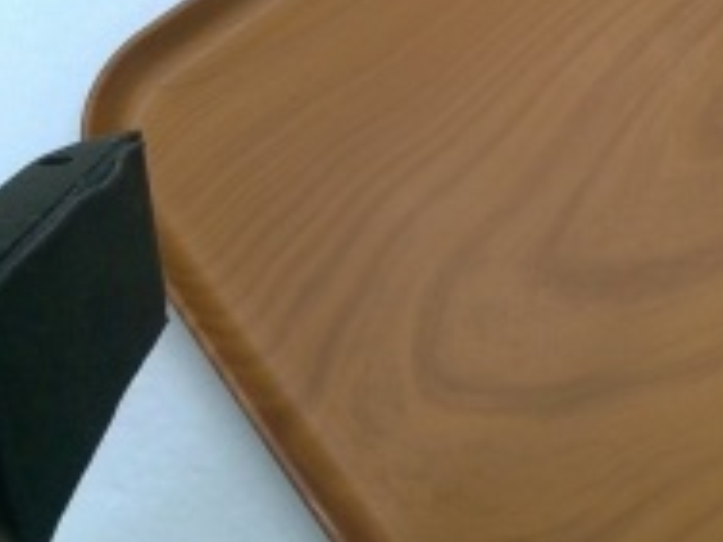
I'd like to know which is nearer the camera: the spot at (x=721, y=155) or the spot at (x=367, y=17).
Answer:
spot at (x=721, y=155)
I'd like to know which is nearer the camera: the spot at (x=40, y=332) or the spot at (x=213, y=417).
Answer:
spot at (x=40, y=332)
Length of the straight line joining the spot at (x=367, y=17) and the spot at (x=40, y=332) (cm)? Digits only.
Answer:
17.5
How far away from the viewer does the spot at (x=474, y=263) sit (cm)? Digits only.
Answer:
20.3
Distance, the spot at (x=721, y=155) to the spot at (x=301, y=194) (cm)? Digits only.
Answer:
10.7
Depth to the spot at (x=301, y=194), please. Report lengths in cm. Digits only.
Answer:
21.9
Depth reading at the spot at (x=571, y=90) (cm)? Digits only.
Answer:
21.4
